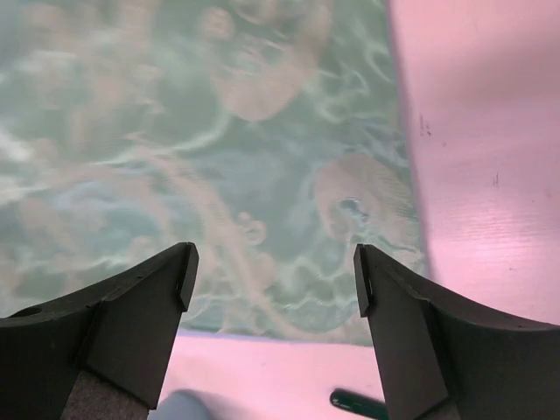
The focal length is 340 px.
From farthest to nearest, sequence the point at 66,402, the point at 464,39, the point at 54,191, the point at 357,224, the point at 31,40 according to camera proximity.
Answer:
the point at 54,191 > the point at 31,40 > the point at 357,224 > the point at 464,39 > the point at 66,402

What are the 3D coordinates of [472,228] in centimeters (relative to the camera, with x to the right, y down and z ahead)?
(12.0, 1.4, 22.0)

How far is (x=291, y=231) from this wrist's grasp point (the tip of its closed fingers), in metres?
0.111

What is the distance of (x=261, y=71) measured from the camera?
0.718 feet

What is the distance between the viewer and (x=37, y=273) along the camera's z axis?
0.381m

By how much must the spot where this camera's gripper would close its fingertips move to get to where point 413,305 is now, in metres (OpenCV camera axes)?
(0.038, 0.006, -0.063)

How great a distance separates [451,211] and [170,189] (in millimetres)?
210

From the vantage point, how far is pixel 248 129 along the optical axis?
237 mm

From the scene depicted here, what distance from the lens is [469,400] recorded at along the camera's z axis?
6.4 cm

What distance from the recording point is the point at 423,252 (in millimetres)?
235

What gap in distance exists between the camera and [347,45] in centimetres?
19.9

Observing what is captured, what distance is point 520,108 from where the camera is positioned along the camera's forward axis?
0.616ft

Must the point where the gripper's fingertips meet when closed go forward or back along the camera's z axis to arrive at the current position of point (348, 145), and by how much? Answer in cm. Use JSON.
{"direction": "forward", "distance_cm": 7.2}

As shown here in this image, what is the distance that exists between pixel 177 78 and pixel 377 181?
0.509ft

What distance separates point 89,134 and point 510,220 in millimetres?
317

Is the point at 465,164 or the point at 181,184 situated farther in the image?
the point at 181,184

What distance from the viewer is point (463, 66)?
18.8cm

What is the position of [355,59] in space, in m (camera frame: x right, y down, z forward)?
(0.040, -0.087, 0.201)

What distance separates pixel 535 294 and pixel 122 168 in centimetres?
32.0

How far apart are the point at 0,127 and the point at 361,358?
1.260 feet

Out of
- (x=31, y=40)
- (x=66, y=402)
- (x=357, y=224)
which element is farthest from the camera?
(x=31, y=40)

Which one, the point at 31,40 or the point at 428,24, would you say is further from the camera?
the point at 31,40

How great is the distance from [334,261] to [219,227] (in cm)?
9.7

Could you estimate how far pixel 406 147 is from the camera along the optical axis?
0.698 ft

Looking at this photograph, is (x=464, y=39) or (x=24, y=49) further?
(x=24, y=49)

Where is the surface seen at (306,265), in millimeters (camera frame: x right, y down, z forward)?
(14, 45, 265)

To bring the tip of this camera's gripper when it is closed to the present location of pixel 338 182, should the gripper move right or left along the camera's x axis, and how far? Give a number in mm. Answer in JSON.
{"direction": "right", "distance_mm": 40}
